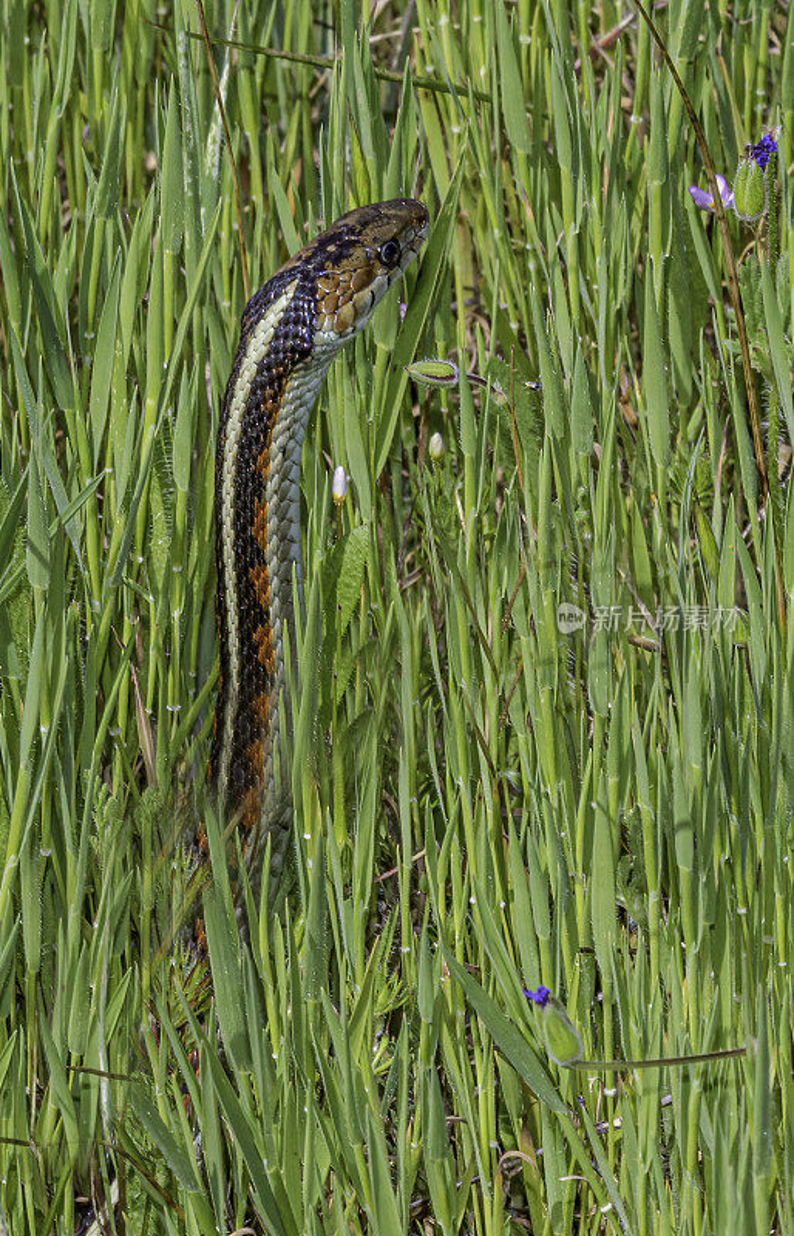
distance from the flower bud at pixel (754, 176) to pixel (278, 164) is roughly 0.129 m
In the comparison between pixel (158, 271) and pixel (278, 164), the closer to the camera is pixel (158, 271).
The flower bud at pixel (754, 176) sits 0.388 m from the camera.
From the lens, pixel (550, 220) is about 0.417 m away.
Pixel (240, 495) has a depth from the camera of 0.396 m.
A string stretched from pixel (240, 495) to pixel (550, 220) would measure 0.092 m.
